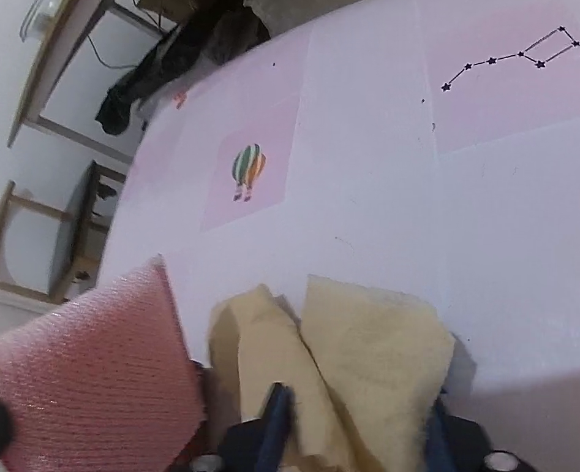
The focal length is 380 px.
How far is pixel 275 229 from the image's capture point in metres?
0.229

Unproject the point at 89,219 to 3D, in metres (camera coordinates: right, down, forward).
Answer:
(-0.634, -0.074, 1.072)

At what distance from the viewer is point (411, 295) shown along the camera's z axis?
14.9cm

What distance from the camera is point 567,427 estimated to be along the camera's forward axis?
8.7 cm

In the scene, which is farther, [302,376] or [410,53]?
[410,53]

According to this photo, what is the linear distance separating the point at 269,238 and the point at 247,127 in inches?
4.85

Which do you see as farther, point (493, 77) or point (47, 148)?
point (47, 148)

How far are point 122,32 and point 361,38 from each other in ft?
4.262

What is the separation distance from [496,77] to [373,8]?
0.485ft

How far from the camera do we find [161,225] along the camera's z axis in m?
0.357

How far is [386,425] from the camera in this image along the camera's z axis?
0.093 metres

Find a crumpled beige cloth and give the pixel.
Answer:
(373, 338)

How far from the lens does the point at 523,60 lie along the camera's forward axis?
0.499 feet

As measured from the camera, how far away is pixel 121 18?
43.86 inches

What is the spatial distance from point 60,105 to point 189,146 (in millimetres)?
1119

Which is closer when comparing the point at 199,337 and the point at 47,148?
the point at 199,337

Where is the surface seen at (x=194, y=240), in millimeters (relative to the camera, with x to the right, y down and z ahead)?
(-76, 2, 296)

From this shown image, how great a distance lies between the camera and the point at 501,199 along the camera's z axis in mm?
137
